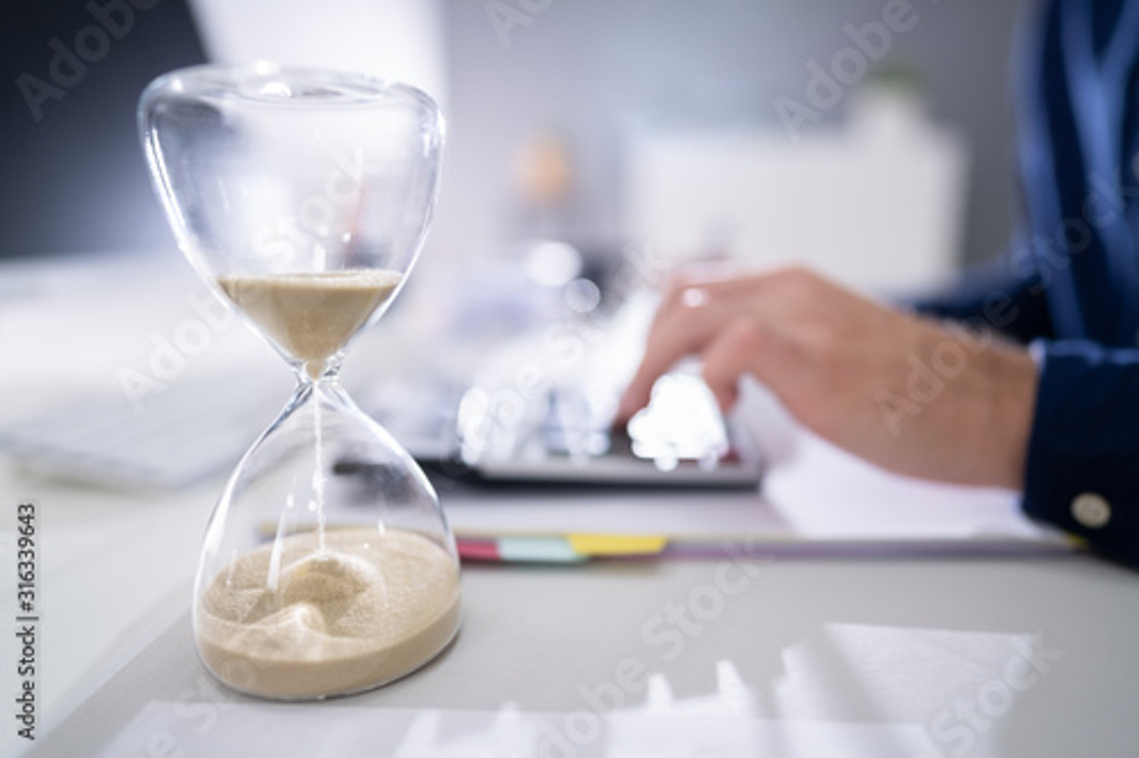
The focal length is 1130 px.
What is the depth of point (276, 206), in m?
0.280
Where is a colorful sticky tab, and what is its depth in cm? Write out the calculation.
Location: (618, 545)
Endpoints: (570, 545), (666, 545)
Size in pixels = 666 - 570 = 96 px
Actual size ≈ 2.8 cm
Distance = focal length * actual size / size in pixels = 1130 * 2.8 / 96 = 33.0 cm
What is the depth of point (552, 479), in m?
0.385
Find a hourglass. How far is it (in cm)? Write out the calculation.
Location: (308, 290)
Endpoints: (285, 71), (336, 690)
Size in pixels = sqrt((336 - 285)^2 + (690 - 71)^2) = 621 px
Actual size ≈ 15.4 cm
Distance = focal length * actual size / size in pixels = 1130 * 15.4 / 621 = 28.0 cm
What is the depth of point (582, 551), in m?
0.334
